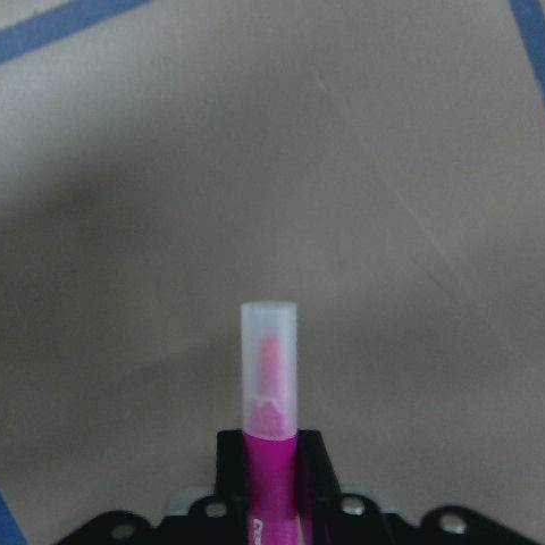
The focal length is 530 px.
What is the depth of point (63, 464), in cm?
19.0
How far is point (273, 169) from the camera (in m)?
0.180
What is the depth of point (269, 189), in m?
0.181
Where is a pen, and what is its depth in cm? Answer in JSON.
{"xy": [268, 320], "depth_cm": 14.1}
